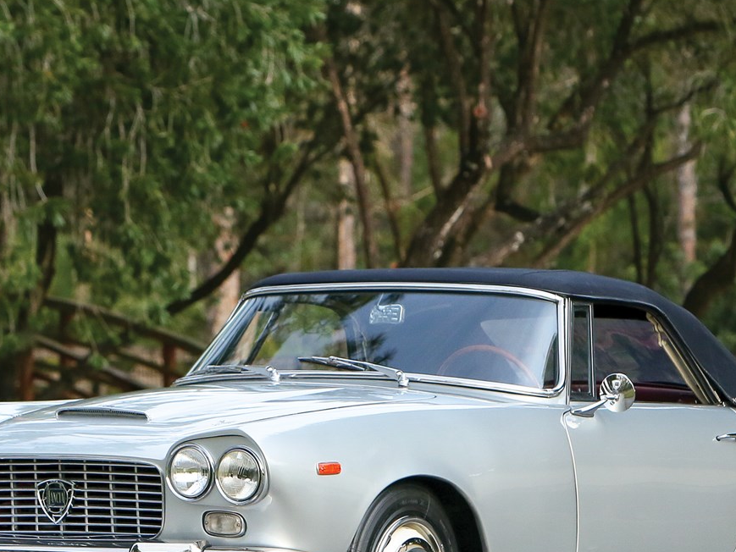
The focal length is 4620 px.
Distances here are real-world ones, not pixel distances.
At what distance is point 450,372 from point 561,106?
144ft

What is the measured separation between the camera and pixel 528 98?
5211 centimetres

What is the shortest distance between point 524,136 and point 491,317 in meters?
33.8

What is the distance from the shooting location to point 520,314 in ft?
60.9

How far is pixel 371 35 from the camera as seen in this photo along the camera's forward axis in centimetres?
5621

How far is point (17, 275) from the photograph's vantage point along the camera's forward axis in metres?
43.2

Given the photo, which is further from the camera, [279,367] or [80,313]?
[80,313]

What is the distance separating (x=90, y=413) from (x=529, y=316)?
83.0 inches

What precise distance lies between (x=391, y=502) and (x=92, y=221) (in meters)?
28.4

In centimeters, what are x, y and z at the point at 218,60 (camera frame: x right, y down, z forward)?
(-136, -196, 4197)

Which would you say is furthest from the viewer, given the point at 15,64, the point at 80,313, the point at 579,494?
the point at 80,313

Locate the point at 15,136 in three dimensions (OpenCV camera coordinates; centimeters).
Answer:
(-321, -127, 4198)

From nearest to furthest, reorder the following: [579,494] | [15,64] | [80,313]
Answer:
1. [579,494]
2. [15,64]
3. [80,313]

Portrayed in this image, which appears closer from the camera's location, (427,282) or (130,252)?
(427,282)

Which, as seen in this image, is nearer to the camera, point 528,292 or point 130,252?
point 528,292

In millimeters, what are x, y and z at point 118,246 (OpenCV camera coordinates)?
(-2385, -279, 44065)

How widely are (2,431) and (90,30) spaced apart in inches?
923

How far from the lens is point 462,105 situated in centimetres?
5238

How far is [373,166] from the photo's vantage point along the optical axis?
63.5m

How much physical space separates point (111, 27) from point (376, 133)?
2304 cm

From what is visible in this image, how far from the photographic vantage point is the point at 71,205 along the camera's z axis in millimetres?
43744

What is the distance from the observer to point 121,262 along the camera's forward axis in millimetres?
44129

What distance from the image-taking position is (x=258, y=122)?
42.6 meters
